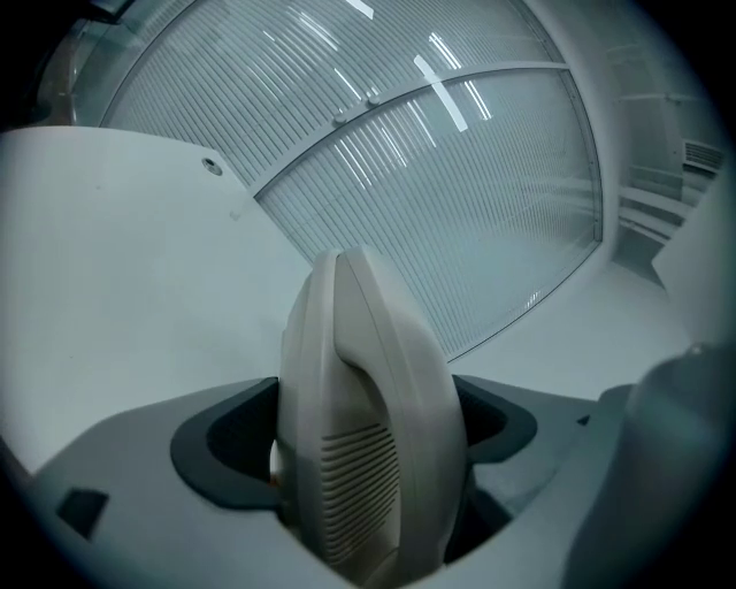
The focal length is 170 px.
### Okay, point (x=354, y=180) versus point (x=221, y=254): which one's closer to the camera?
point (x=221, y=254)

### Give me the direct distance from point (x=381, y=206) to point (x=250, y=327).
47.2 cm

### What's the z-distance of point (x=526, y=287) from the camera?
70.3 cm

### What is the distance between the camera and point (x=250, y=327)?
22.0 cm

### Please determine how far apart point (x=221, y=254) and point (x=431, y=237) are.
57.7 cm

